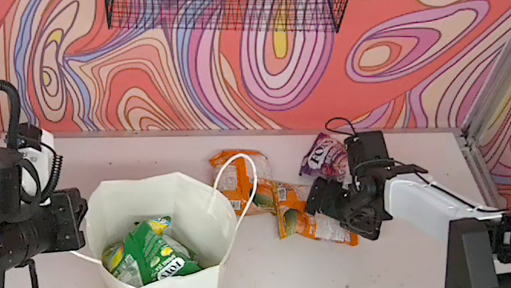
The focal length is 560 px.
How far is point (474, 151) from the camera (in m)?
1.28
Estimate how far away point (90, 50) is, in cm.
112.2
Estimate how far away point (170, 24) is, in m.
1.09
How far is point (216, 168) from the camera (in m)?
1.13
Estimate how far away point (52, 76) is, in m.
1.17
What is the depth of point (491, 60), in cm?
114.9
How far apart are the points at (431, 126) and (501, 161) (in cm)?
16.4
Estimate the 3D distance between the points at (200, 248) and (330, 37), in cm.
51.9
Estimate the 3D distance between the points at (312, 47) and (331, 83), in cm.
10.4
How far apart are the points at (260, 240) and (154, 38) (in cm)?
44.4
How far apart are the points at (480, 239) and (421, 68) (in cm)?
67.5
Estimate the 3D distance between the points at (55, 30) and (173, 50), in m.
0.23
